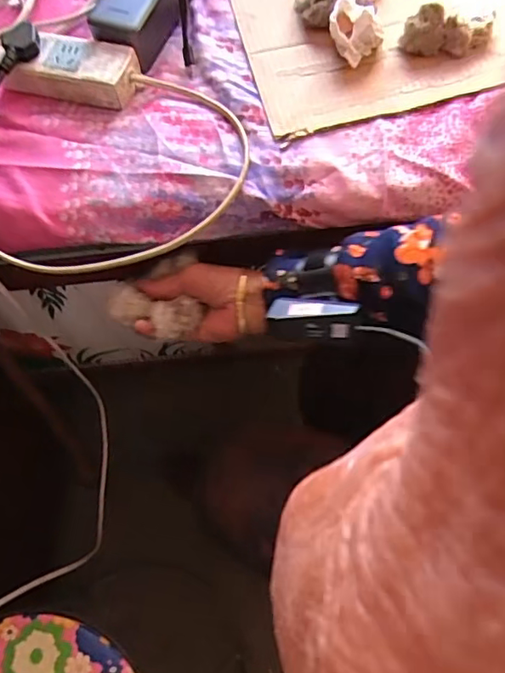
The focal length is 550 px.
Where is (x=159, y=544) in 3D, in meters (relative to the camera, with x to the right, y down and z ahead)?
(-0.167, 0.373, 0.991)

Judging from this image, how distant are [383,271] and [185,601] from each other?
75.6 centimetres

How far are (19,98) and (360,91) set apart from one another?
322mm

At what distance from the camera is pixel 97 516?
2.682 feet

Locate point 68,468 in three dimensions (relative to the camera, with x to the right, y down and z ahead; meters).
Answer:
(-0.270, 0.194, 0.810)

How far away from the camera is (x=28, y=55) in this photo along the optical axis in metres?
0.506

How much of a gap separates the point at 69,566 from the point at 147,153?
54.6 cm

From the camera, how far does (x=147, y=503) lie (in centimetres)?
102.3

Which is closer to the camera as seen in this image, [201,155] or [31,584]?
[201,155]

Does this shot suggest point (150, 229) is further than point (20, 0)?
No

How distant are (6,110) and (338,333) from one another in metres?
0.372

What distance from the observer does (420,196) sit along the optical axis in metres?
0.466

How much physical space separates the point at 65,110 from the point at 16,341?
358 millimetres

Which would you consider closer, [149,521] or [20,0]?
[20,0]

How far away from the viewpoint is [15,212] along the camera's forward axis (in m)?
0.476

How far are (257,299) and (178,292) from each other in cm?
8.1

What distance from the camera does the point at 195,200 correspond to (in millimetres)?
471

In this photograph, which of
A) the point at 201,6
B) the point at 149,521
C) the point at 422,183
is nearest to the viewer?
the point at 422,183

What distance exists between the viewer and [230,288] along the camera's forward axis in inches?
19.13

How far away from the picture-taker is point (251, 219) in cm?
47.8

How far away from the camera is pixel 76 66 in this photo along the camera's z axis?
0.498 meters

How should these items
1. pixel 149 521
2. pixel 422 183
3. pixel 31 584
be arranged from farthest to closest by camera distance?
pixel 149 521, pixel 31 584, pixel 422 183

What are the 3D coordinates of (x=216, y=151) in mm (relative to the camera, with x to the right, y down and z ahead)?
(-31, -161, 481)
